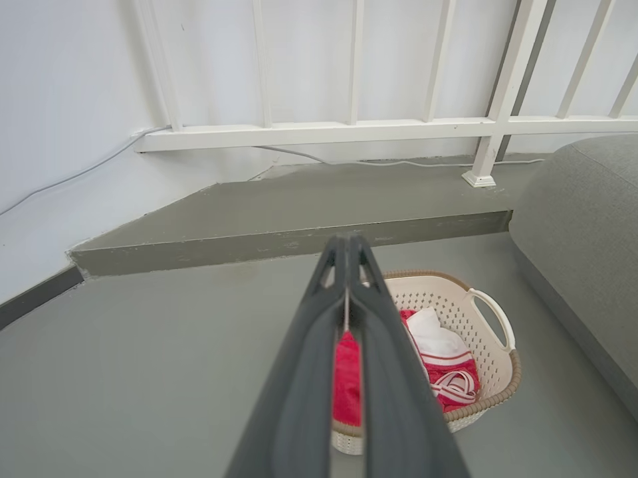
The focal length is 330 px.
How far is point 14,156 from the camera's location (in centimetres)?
53.2

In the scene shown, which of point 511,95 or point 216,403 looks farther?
point 511,95

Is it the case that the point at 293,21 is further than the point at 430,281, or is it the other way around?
the point at 293,21

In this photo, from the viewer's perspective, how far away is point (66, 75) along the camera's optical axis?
1.775 feet

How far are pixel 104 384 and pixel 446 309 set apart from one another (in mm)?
588

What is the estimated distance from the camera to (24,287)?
2.083 ft

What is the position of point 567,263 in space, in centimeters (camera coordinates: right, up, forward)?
(42.1, -4.1, 52.0)

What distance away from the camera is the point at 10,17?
453mm

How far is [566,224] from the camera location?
51.8 cm

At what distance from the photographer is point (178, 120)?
690mm

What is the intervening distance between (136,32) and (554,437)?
98.2cm

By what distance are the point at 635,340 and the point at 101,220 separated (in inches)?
37.92

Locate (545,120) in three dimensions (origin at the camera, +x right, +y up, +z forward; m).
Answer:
(0.611, 0.320, 0.818)

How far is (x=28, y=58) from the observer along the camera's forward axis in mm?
491

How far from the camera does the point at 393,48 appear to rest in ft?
2.91

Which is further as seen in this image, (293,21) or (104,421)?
(293,21)

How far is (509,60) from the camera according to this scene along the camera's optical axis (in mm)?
728

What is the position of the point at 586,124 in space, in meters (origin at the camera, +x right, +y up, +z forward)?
(0.748, 0.321, 0.837)

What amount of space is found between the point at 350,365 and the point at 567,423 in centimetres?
35.7

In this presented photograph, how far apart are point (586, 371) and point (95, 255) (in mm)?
968

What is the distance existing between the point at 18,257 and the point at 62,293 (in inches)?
4.73
